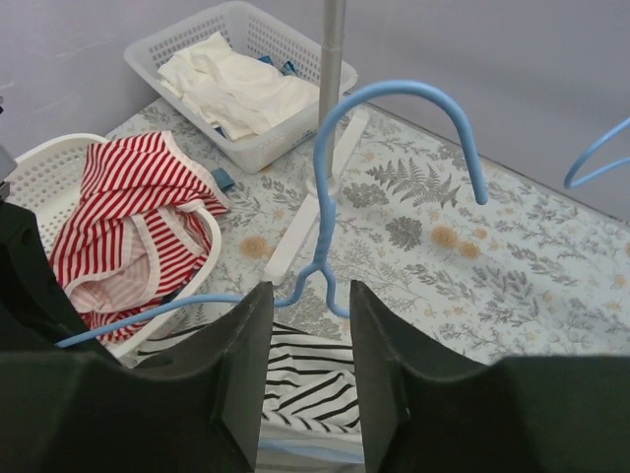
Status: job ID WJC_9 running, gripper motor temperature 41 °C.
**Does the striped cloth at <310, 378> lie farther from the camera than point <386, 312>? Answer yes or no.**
Yes

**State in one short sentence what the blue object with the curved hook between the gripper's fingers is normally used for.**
It is used for hanging up clothes.

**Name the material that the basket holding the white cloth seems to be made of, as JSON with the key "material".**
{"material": "plastic"}

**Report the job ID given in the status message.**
WJC_9

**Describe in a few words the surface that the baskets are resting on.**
A pale surface with a plant print

